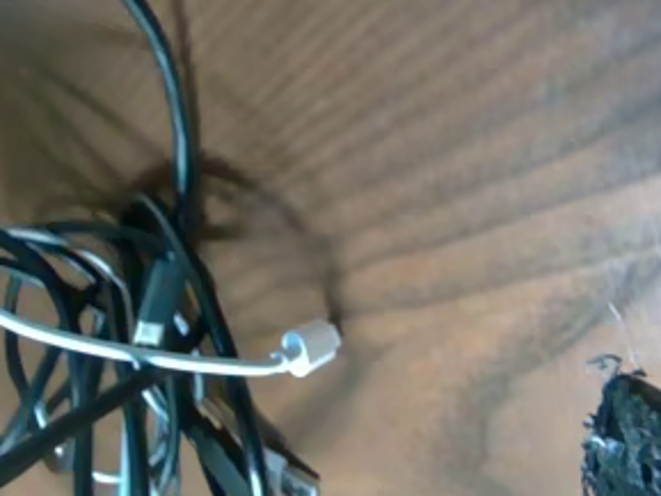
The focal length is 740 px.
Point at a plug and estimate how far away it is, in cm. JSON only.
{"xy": [312, 344], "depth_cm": 18.5}
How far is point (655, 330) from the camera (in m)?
0.128
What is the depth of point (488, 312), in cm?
15.3
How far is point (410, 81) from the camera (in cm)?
14.0
